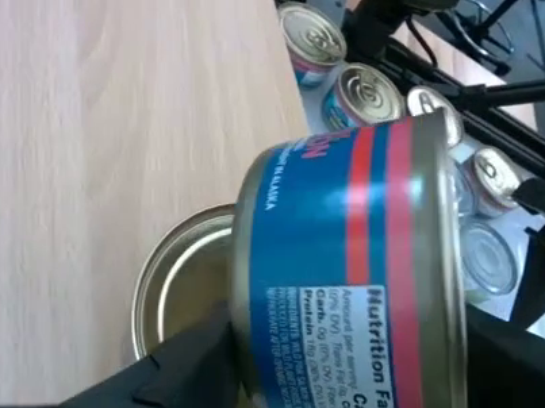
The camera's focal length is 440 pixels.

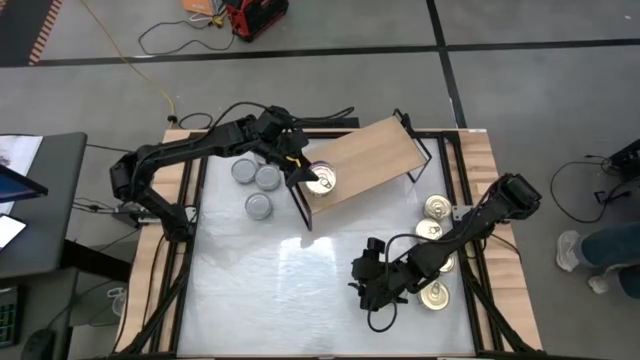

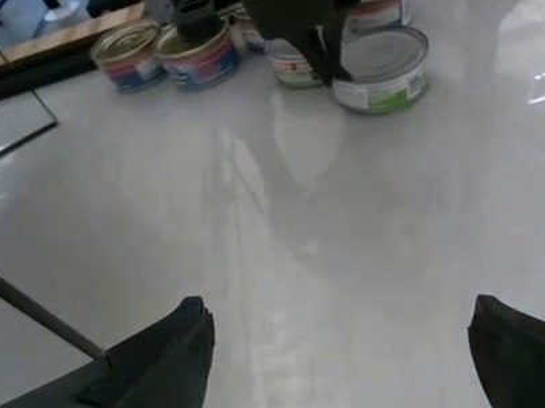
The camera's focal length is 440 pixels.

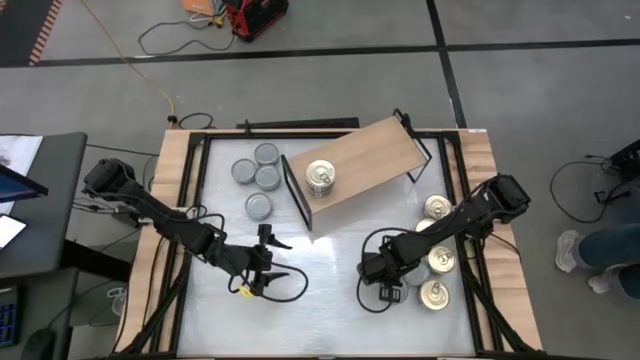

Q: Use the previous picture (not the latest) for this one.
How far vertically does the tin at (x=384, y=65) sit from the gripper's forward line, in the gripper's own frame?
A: 7.2 centimeters up
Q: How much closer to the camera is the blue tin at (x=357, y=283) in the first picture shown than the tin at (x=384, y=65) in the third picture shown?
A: 28.2 centimeters
